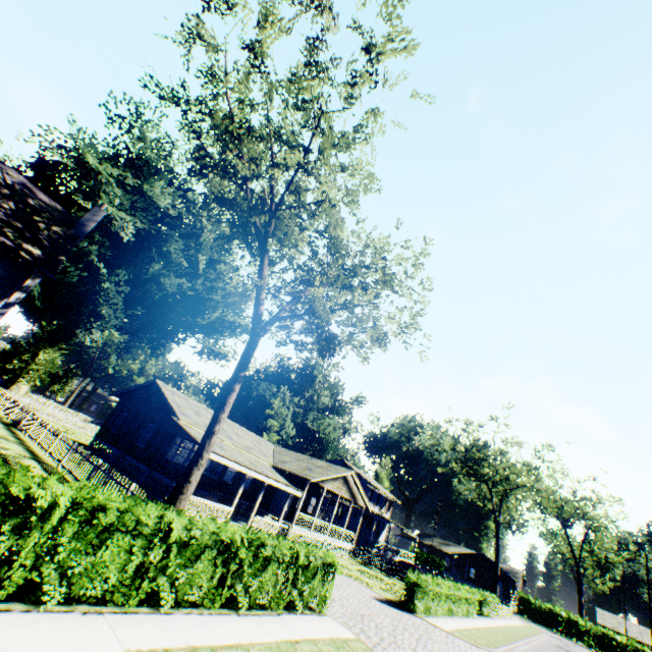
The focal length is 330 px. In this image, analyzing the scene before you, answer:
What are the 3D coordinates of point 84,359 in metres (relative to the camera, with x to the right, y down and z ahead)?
(-53.99, 7.39, 72.75)

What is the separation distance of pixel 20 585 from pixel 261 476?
17.6 metres

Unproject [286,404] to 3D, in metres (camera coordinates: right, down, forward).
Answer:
(-7.36, 14.82, 61.19)

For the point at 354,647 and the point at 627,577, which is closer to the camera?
the point at 354,647

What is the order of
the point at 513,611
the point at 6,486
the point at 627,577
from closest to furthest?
1. the point at 6,486
2. the point at 513,611
3. the point at 627,577

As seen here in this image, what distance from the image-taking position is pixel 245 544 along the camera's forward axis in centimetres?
912

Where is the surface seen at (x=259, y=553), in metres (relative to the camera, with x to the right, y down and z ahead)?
(-1.89, 6.46, 9.24)

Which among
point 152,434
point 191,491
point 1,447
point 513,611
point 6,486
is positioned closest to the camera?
point 6,486

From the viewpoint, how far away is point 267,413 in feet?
178

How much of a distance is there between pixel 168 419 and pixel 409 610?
19.2m

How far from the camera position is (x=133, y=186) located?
4119 centimetres

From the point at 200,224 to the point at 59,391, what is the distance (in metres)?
34.5

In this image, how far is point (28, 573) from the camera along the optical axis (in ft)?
17.3

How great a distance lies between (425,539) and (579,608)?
27547 millimetres

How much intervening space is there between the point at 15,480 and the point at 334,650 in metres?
8.80

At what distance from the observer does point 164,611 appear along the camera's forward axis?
6961mm

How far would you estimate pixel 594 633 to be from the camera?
4662 cm

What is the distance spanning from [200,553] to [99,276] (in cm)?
3992

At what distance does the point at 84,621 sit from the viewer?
5539 mm

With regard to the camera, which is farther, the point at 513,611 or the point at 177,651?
the point at 513,611

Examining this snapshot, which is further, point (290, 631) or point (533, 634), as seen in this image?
point (533, 634)

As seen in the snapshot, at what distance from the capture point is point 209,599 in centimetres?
785

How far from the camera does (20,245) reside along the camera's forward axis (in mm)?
12875
